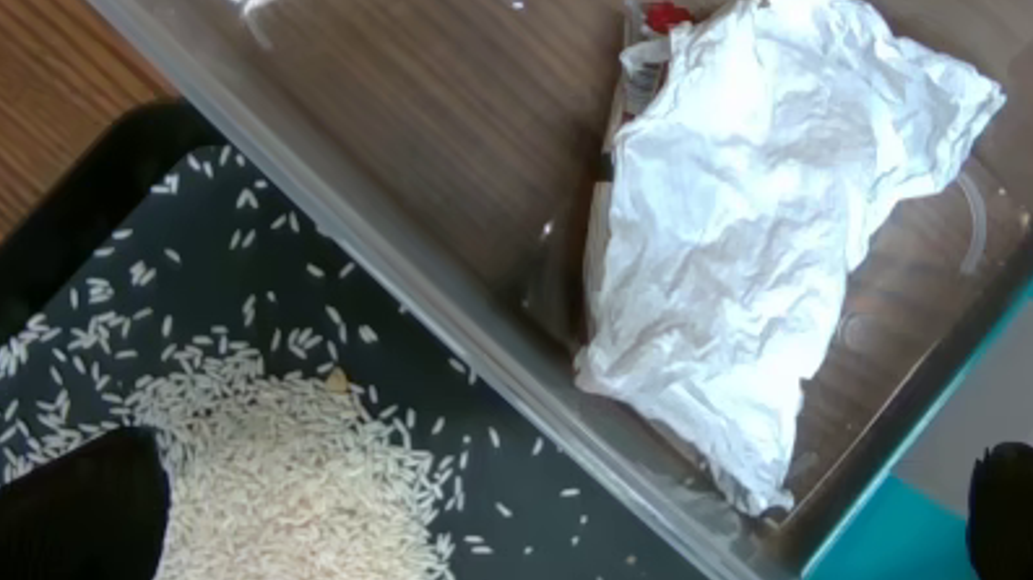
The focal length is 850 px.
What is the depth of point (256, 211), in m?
0.287
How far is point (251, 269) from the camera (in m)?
0.285
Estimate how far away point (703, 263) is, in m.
0.252
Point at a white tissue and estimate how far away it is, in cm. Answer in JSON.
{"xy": [810, 123], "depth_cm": 27.5}
